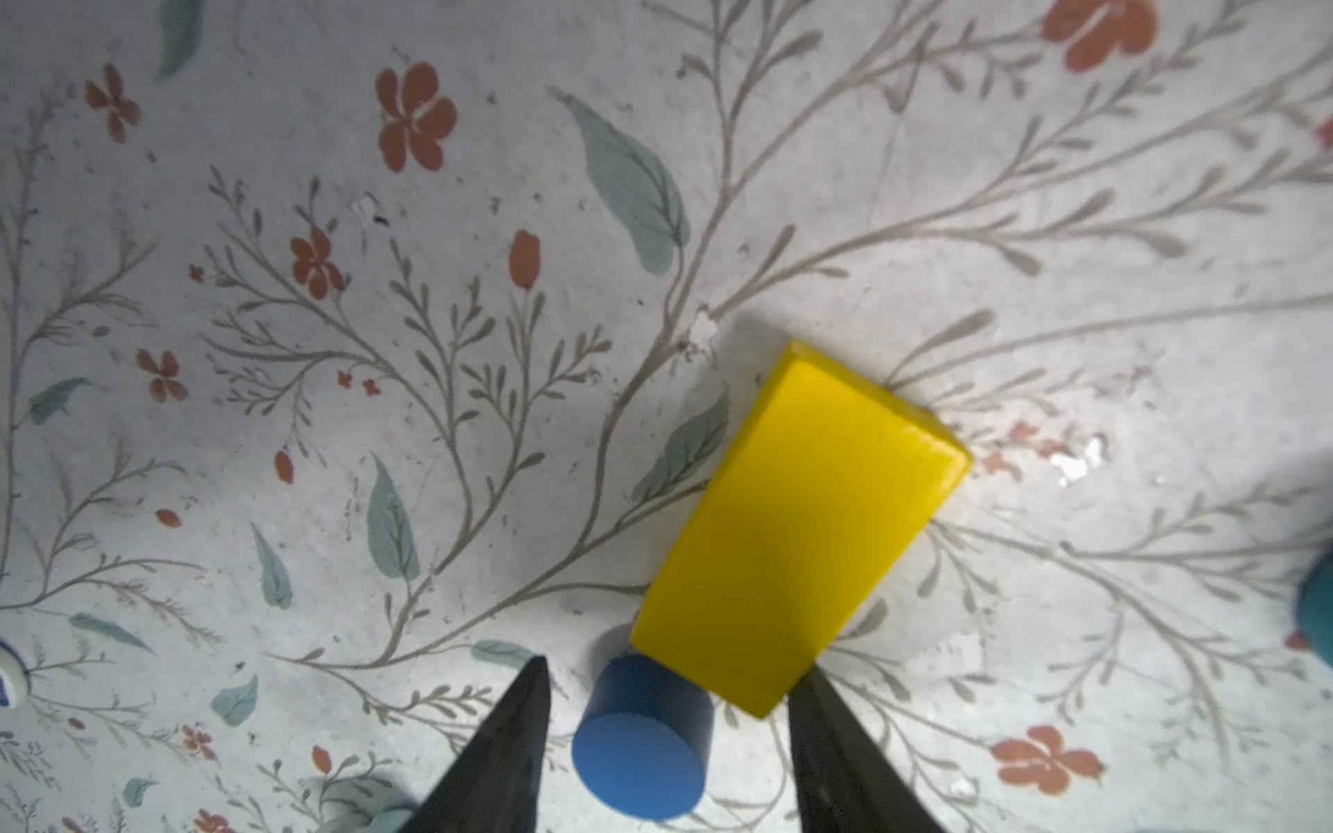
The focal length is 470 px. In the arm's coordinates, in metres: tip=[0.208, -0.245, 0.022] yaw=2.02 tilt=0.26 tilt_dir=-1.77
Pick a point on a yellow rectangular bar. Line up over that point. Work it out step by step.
Yellow rectangular bar: pixel (800, 527)
Going straight down, the gripper lands at: (665, 681)
Offset right in the image ≈ 0.024 m
Offset up in the image ≈ 0.037 m
Image right, in the arm's axes = (cos(yaw), sin(yaw)) = (cos(2.02), sin(2.02)) = (-0.434, 0.901)
Image up, in the arm's axes = (-sin(yaw), cos(yaw)) = (-0.901, -0.434)
Move = offset right * image right + offset up * image up = 0.024 * (-0.434, 0.901) + 0.037 * (-0.901, -0.434) = (-0.044, 0.006) m
Target = tip + move = (0.208, -0.245) + (-0.044, 0.006) = (0.164, -0.239) m
Length of the move = sqrt((-0.044)^2 + 0.006^2) = 0.044 m
Lined up before moving (within 0.02 m)? 0.044 >= 0.02, so no
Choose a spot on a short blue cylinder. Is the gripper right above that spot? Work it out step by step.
Short blue cylinder: pixel (643, 736)
Going straight down, the gripper lands at: (665, 681)
Offset right in the image ≈ -0.004 m
Offset up in the image ≈ -0.011 m
Image right, in the arm's axes = (cos(yaw), sin(yaw)) = (cos(2.02), sin(2.02)) = (-0.434, 0.901)
Image up, in the arm's axes = (-sin(yaw), cos(yaw)) = (-0.901, -0.434)
Move = offset right * image right + offset up * image up = -0.004 * (-0.434, 0.901) + (-0.011) * (-0.901, -0.434) = (0.012, 0.001) m
Target = tip + move = (0.208, -0.245) + (0.012, 0.001) = (0.220, -0.244) m
Length of the move = sqrt(0.012^2 + 0.001^2) = 0.012 m
Lined up (within 0.02 m)? 0.012 < 0.02, so yes
